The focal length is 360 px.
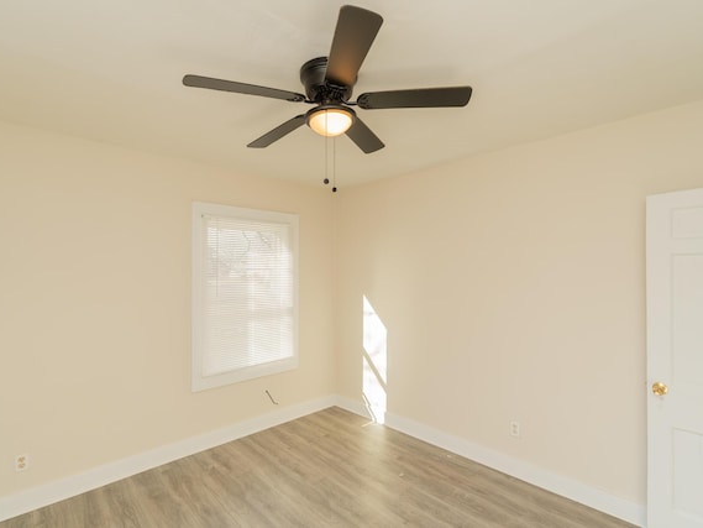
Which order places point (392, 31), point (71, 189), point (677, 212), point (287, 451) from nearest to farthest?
point (392, 31), point (677, 212), point (71, 189), point (287, 451)

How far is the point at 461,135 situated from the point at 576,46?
1.08 meters

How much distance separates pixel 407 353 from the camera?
3.75 meters

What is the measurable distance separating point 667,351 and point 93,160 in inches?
165

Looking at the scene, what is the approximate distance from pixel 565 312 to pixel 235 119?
8.98ft

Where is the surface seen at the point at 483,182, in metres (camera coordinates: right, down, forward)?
(1.15, -0.71, 3.21)

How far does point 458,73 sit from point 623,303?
1889 millimetres

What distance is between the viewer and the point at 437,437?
346cm

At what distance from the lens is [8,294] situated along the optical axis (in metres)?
2.40

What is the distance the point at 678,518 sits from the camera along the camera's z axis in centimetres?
221

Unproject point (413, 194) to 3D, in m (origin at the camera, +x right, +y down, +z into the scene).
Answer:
(0.63, -0.71, 3.74)

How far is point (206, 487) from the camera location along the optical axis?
2741mm

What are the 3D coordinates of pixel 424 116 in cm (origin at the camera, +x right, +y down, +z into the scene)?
(48, -97, 242)

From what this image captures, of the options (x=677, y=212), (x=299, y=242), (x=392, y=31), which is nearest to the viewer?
(x=392, y=31)

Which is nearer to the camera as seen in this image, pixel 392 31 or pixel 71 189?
pixel 392 31

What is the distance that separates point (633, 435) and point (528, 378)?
70 cm

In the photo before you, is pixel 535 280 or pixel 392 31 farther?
pixel 535 280

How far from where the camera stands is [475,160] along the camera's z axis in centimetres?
327

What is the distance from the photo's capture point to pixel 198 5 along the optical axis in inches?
55.5

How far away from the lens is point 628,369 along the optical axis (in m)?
2.49

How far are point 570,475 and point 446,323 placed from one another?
4.66ft

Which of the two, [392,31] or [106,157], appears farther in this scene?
[106,157]

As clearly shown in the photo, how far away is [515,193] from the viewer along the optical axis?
119 inches
